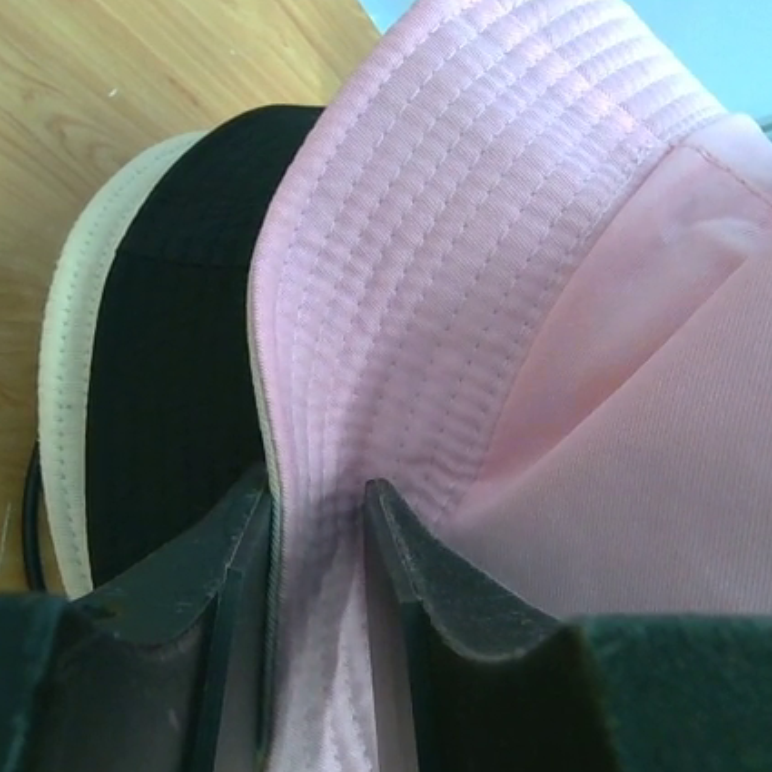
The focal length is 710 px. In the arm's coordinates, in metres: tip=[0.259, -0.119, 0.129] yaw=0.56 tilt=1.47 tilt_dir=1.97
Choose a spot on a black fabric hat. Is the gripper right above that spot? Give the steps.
Black fabric hat: pixel (151, 431)
Spot straight below the gripper: (321, 488)
Error right in the image ≈ -0.013 m
Error up in the image ≈ 0.017 m
Image right, in the arm's axes = (cos(yaw), sin(yaw)) = (cos(0.56), sin(0.56)) = (0.847, 0.531)
Image up, in the arm's axes = (-sin(yaw), cos(yaw)) = (-0.531, 0.847)
Move = error right × image right + error up × image up = -0.013 × (0.847, 0.531) + 0.017 × (-0.531, 0.847) = (-0.020, 0.007) m
Goal = tip + move = (0.259, -0.119) + (-0.020, 0.007) = (0.239, -0.112) m
Length of the move = √((-0.020)² + 0.007²) = 0.021 m
Lined up (within 0.02 m)? 0.021 ≥ 0.02, so no
